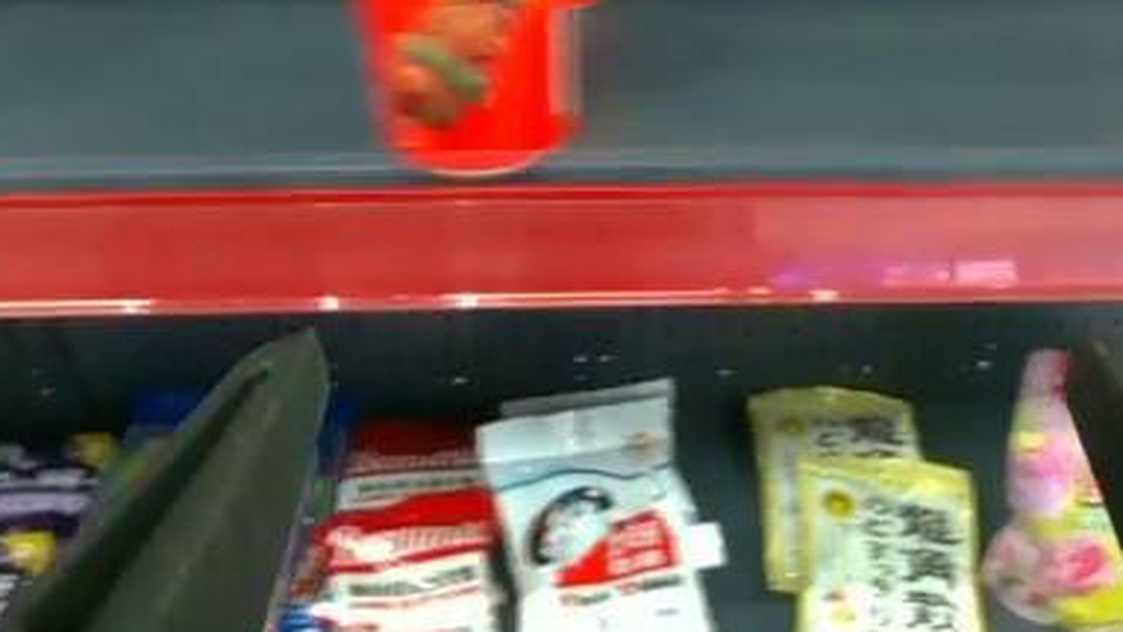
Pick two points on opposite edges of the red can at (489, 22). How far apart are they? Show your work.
True size ~ 6.4 cm
Edge pixels: (360, 22), (571, 22)
Size in the image = 571 - 360 = 211 px
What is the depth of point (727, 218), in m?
0.328
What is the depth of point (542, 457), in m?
0.720
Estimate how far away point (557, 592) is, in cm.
66.8
